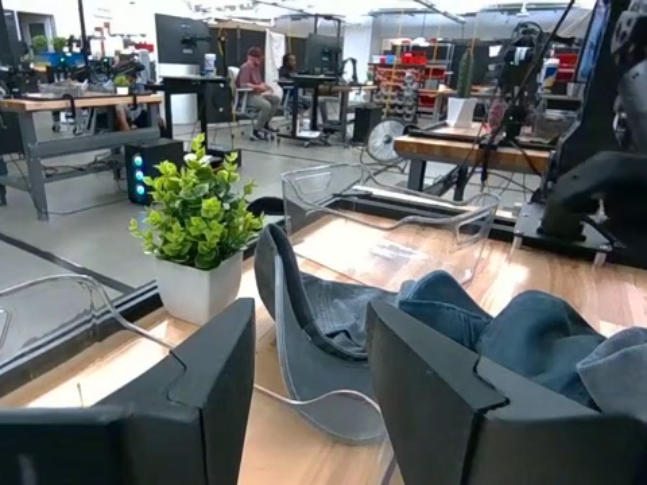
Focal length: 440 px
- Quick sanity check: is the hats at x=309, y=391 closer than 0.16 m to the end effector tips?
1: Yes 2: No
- 2: No
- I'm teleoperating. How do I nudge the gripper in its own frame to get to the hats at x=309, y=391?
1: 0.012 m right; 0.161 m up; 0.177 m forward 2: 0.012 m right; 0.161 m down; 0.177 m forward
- 2: 0.012 m right; 0.161 m down; 0.177 m forward
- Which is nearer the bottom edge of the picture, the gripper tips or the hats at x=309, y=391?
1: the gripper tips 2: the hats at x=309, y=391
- 2: the hats at x=309, y=391
